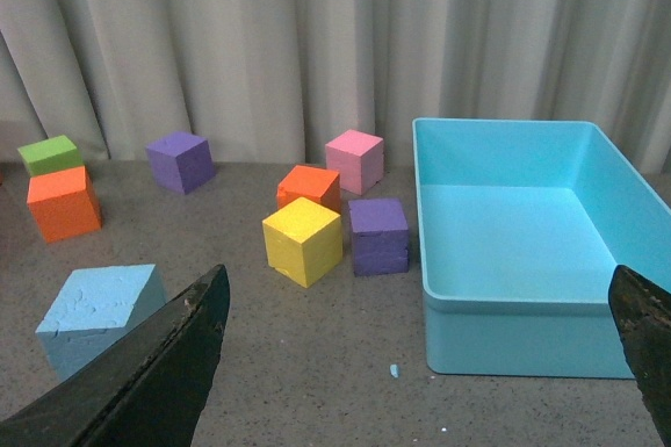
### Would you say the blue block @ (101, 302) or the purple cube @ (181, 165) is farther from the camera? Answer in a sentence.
The purple cube is further.

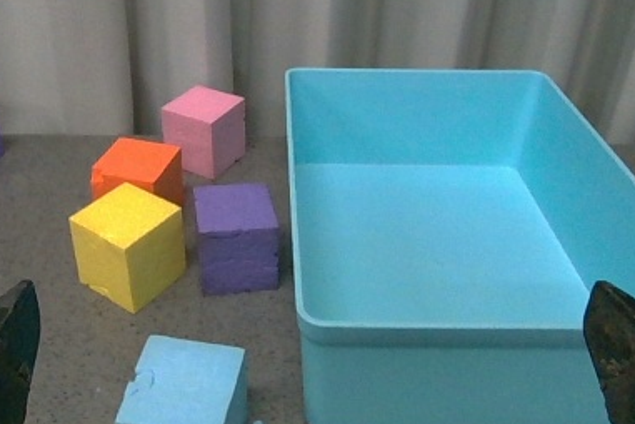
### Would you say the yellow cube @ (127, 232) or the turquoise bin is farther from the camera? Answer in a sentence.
The turquoise bin is further.

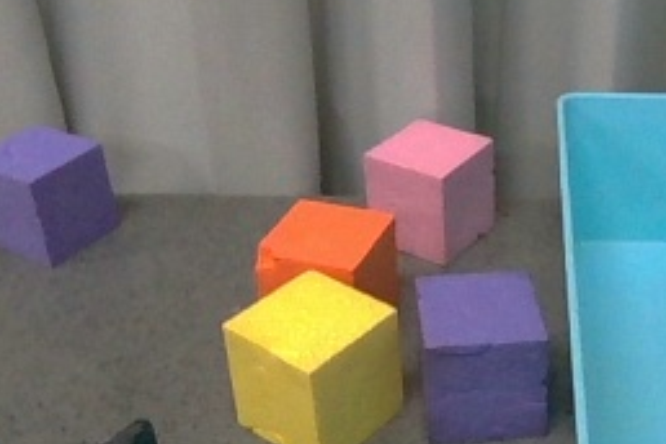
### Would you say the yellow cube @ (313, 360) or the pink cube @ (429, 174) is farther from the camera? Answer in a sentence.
The pink cube is further.

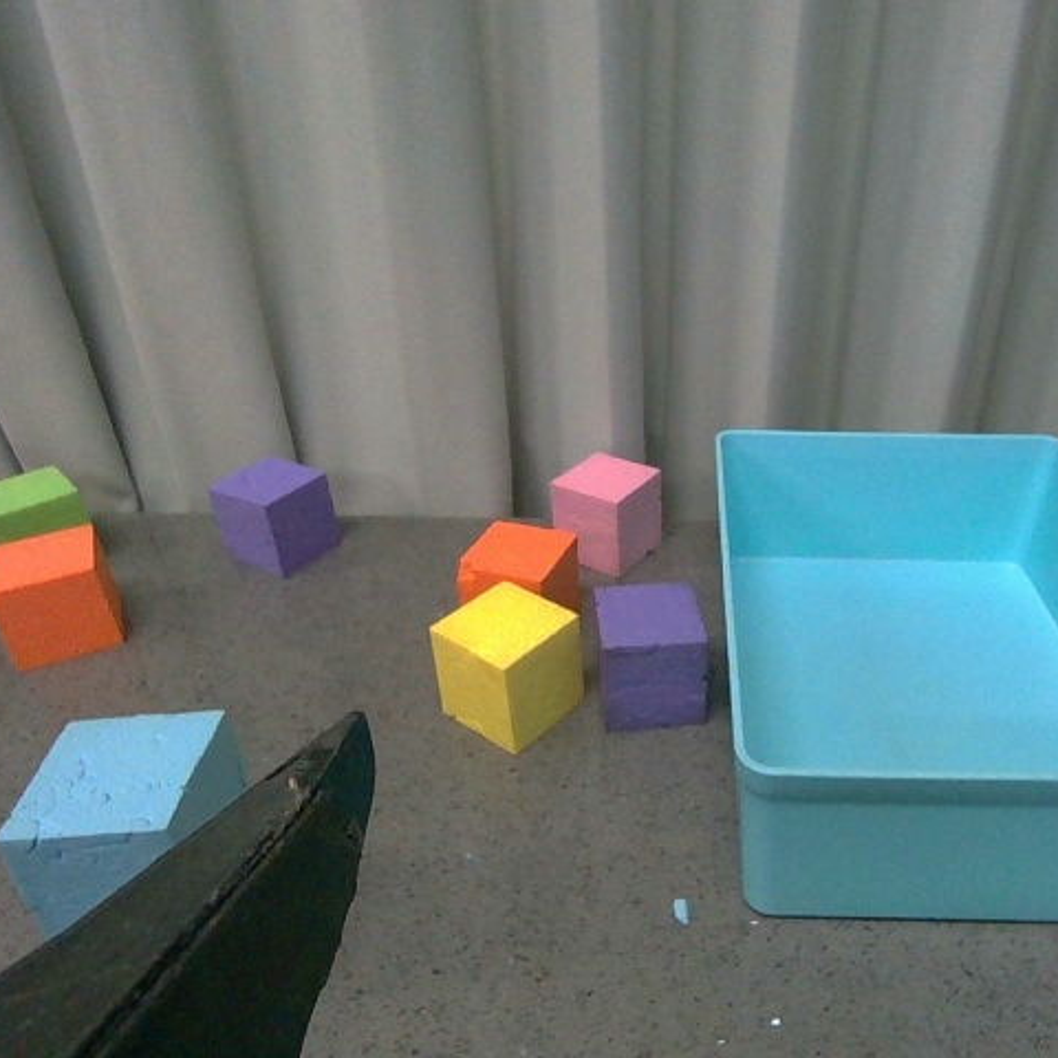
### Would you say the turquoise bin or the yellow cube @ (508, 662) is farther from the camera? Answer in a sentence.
The turquoise bin is further.

